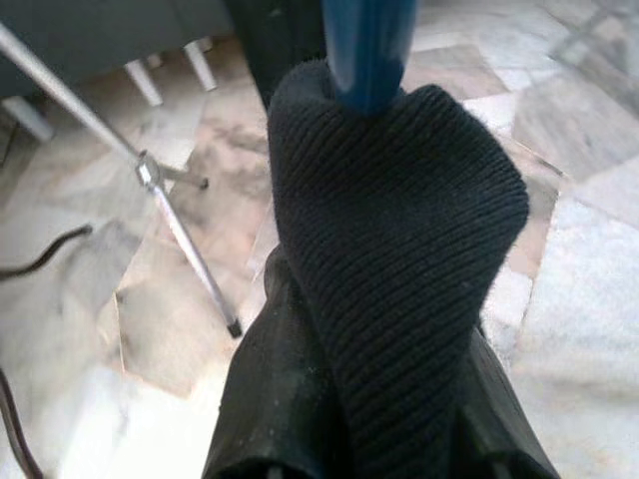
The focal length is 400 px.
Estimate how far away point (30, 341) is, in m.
0.895
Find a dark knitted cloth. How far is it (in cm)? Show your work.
Location: (402, 204)
Endpoints: (296, 276), (502, 260)
Span in pixels = √((502 - 296)² + (276 - 260)²) = 207 px
True span ≈ 3.1 cm
Depth = focal length · true span / span in pixels = 400 · 3.1 / 207 = 6.0 cm
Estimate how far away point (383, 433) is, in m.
0.066
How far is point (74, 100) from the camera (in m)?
0.543
